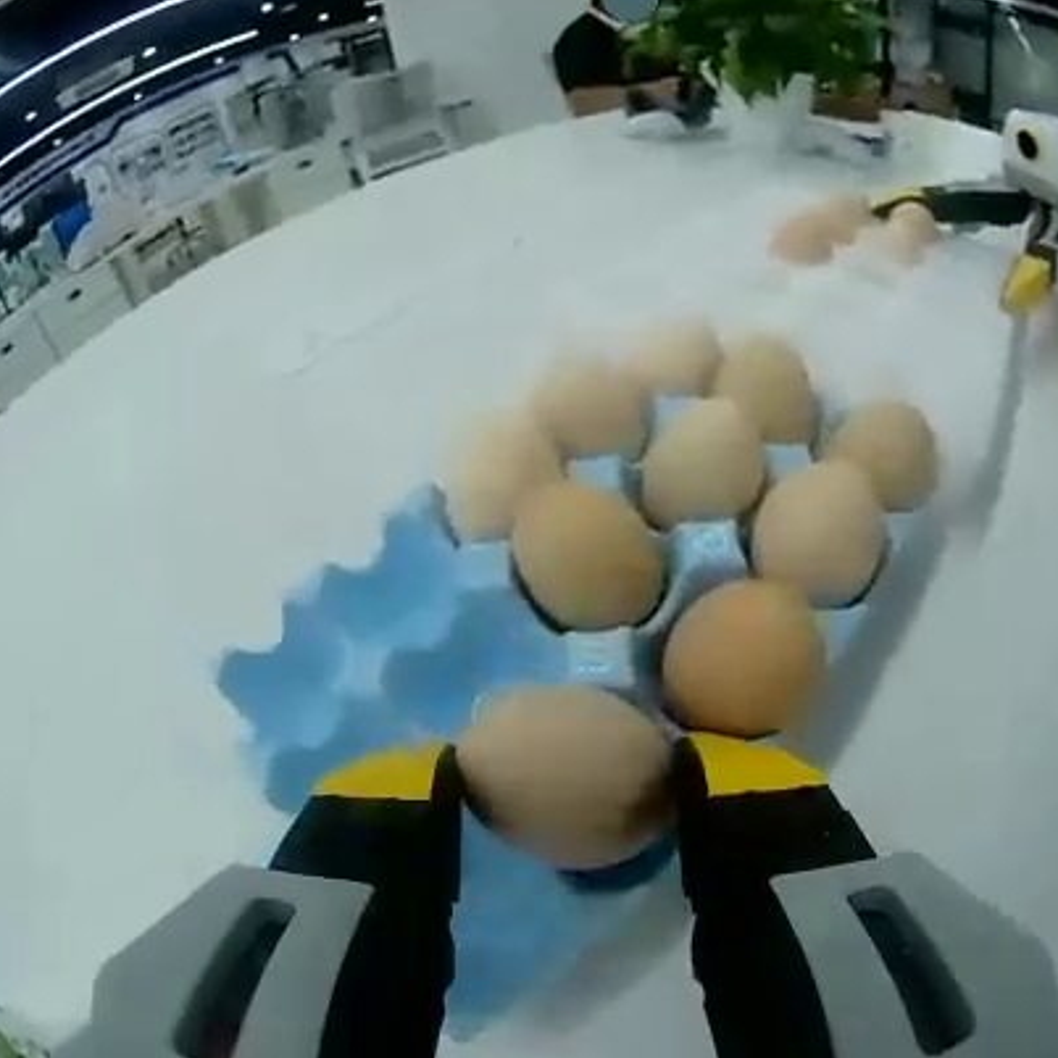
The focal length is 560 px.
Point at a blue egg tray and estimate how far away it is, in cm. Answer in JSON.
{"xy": [390, 651], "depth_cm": 15.2}
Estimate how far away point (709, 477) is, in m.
0.167
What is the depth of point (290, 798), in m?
0.130
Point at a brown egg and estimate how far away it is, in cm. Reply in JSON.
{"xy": [590, 564], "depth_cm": 15.4}
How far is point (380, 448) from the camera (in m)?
0.287
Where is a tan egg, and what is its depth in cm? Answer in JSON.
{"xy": [567, 764], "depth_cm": 9.8}
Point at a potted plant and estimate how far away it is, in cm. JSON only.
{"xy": [777, 27], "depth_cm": 49.1}
